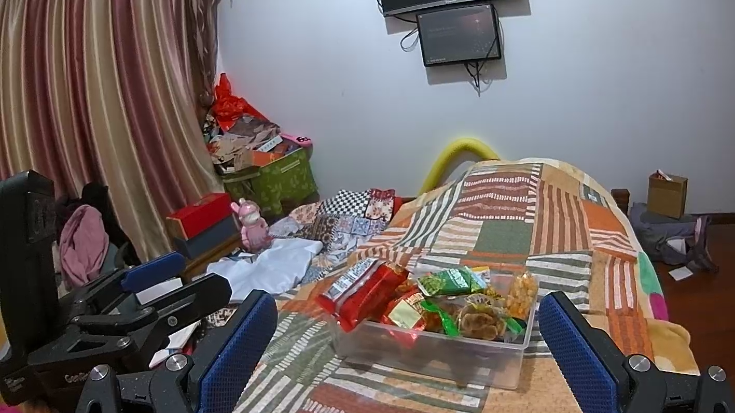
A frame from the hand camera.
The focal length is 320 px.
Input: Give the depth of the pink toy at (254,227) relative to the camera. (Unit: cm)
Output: 117.9
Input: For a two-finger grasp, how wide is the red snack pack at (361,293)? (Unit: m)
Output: 0.102
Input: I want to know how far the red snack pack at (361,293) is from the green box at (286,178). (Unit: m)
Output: 1.571
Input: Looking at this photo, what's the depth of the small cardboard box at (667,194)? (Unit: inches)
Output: 44.2
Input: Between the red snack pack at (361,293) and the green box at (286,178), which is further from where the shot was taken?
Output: green box
